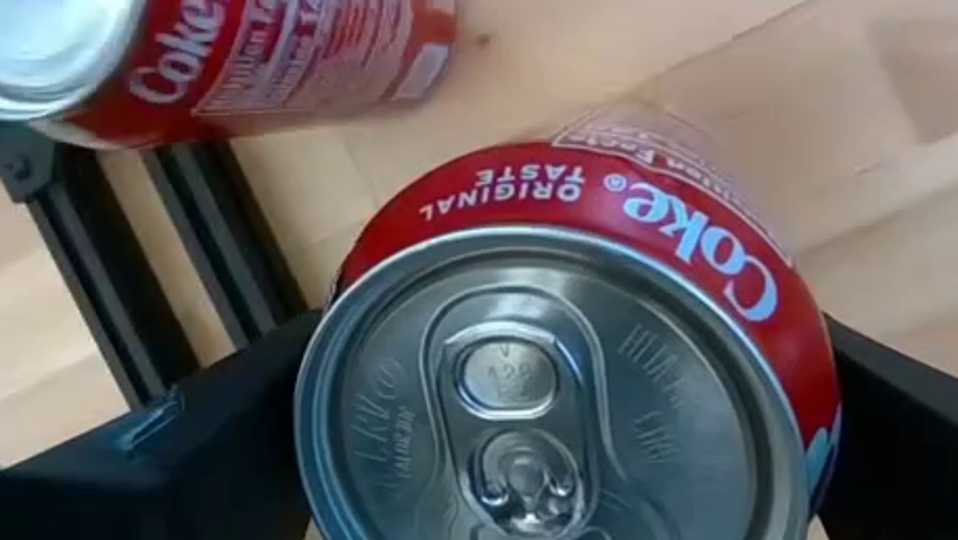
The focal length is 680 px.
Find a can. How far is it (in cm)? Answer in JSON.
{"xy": [569, 396], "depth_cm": 6.3}
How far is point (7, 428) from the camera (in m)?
0.28
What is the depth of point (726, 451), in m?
0.06
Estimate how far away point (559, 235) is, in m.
0.06
